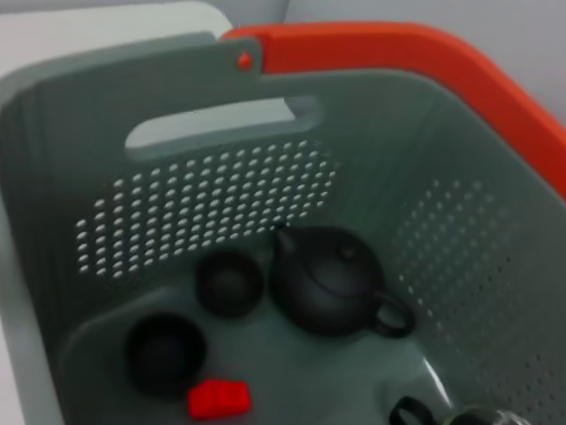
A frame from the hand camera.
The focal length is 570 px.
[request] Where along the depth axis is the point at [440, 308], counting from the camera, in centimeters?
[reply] Close to 38.3 centimeters.
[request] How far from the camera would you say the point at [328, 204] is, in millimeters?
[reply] About 406 millimeters from the camera.
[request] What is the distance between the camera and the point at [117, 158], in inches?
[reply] About 11.1 inches.
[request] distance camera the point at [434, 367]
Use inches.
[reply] It's about 15.8 inches away.
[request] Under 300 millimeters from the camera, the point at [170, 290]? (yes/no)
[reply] No.
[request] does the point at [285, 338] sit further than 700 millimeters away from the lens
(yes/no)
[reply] No.
